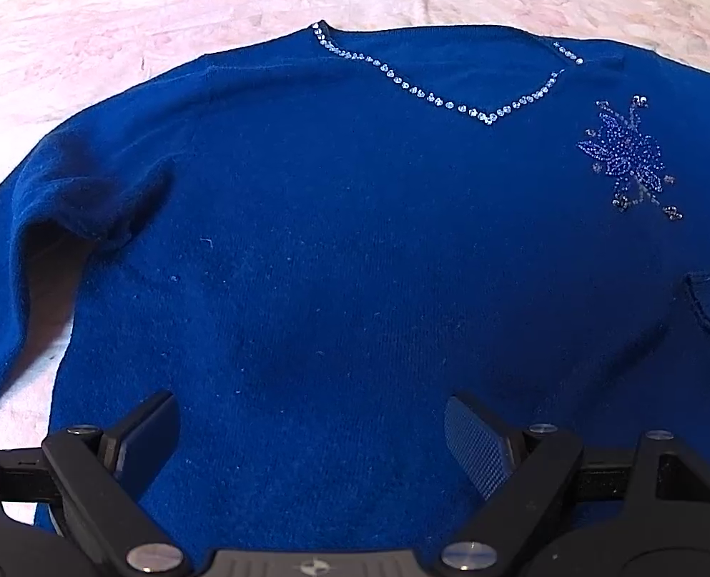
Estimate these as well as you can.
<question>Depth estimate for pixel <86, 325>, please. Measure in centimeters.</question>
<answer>22.1 cm</answer>
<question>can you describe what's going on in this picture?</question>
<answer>a blue knit sweater with sparkly trim and a beaded decoration is laid out on a pale pink and cream patterned surface. a black two-fingered gripper reaches in from the bottom of the view, with nothing held between its fingers.</answer>
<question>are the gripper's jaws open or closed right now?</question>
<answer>open, spread wide apart</answer>
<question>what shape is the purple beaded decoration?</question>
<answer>it's shaped like a flower with pointed petals.</answer>
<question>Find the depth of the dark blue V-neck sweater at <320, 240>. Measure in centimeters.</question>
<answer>24.7 cm</answer>
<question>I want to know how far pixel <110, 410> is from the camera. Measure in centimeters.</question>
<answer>19.6 cm</answer>
